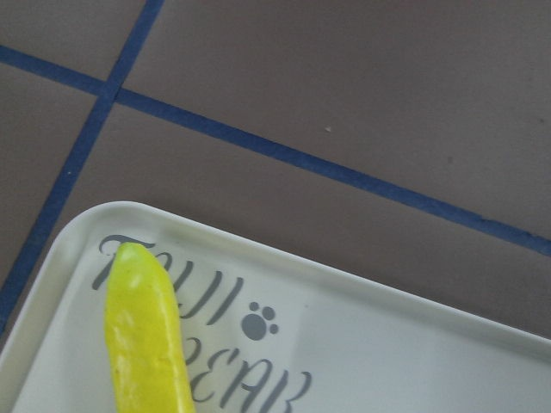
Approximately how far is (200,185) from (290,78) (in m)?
0.087

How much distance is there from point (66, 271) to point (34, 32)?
0.141 meters

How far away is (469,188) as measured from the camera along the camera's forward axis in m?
0.245

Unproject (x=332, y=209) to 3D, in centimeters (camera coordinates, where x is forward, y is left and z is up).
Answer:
(23.1, -3.3, 0.0)

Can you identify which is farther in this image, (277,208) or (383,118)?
(383,118)

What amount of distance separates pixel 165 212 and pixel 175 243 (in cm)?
1.7

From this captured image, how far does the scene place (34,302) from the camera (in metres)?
0.193

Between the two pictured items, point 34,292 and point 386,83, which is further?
point 386,83

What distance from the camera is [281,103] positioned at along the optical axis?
0.790ft

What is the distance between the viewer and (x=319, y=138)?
23.9 cm

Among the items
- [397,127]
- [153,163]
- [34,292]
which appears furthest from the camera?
[397,127]

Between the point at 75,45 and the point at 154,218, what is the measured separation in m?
0.115

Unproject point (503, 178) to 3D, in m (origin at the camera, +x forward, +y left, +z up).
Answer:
(0.249, -0.142, 0.019)

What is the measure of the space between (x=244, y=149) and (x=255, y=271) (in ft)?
0.231

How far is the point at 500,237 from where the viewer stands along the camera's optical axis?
0.241m

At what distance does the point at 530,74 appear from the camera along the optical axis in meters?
0.268

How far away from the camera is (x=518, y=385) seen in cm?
22.2

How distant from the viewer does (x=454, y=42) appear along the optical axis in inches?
10.46

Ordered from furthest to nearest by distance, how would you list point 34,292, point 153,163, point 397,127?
point 397,127 → point 153,163 → point 34,292

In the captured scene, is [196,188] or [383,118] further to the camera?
[383,118]

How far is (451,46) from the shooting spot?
10.43 inches

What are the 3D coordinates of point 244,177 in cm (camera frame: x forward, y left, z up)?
(22.8, 1.8, 1.8)

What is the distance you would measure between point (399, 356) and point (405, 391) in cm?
1.8
